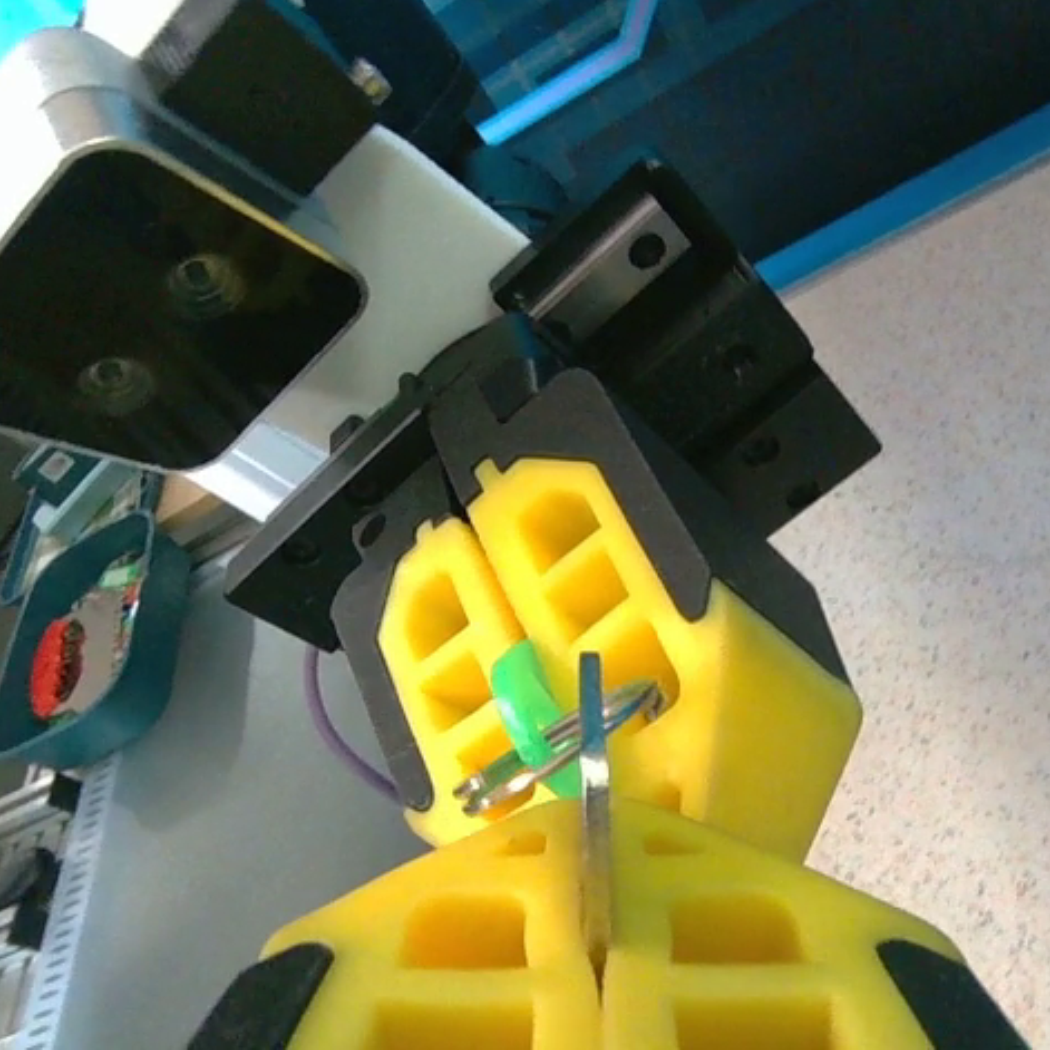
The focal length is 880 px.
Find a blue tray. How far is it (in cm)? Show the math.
Location: (14, 736)
Edges: (57, 767), (141, 511)
Size in the image = sqrt((141 - 57)^2 + (767 - 511)^2) = 269 px
Actual size: about 25.1 cm
Depth = focal length * actual size / size in the image = 880 * 25.1 / 269 = 82.1 cm
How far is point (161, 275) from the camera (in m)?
0.106
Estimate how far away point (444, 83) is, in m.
0.183
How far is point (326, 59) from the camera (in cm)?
10.8
